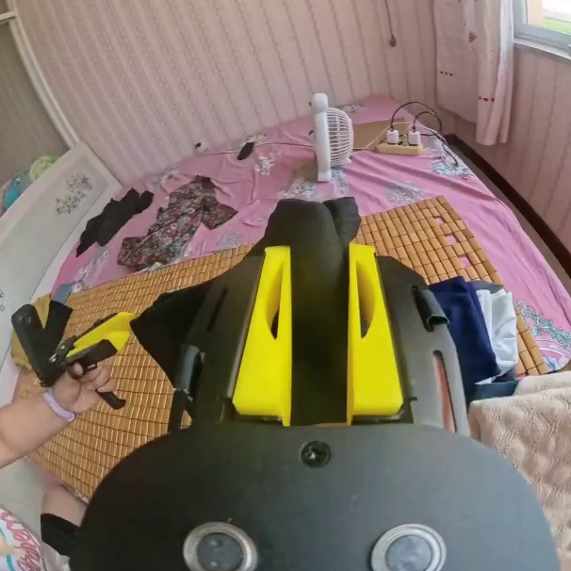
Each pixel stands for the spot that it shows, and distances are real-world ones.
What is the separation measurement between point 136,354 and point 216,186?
32.97 inches

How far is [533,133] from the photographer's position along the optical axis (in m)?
0.711

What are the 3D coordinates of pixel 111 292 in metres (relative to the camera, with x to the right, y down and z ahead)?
(-0.711, 0.049, 0.968)

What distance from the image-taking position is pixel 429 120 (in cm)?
142.0

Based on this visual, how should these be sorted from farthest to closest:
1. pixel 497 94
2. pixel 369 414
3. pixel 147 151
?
1. pixel 147 151
2. pixel 497 94
3. pixel 369 414

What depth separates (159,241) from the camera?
0.948m

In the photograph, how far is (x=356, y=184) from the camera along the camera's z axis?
0.850 meters

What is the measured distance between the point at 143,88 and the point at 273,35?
2.865 feet

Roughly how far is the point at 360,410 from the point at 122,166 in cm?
222.8

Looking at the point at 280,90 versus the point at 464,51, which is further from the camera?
the point at 280,90

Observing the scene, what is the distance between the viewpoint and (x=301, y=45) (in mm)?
1098

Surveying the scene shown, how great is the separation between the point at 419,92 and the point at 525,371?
69.05 inches

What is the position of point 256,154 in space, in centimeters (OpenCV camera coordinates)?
(-16.5, -68.3, 127.8)

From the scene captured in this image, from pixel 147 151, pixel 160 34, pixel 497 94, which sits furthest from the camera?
pixel 147 151

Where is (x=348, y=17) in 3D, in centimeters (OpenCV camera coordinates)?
(30.5, -146.1, 94.0)

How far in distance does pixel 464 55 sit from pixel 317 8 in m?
0.851

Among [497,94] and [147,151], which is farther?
[147,151]

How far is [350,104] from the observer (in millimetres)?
1335

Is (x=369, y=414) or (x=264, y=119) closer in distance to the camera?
(x=369, y=414)

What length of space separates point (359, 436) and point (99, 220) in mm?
1821

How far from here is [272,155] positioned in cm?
120.3

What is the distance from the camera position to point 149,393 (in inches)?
24.24

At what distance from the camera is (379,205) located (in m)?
0.748
